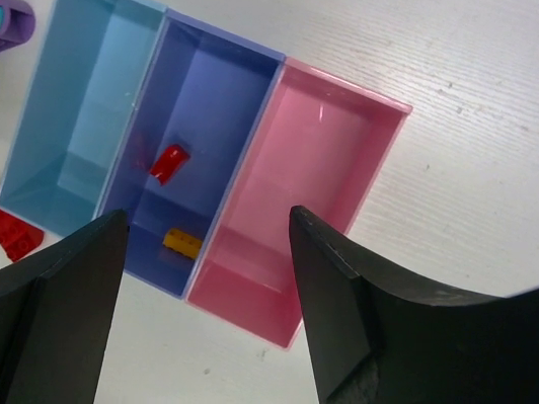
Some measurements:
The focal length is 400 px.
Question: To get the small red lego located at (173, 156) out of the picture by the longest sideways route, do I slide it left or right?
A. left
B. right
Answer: B.

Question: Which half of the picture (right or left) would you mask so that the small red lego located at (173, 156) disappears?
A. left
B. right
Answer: A.

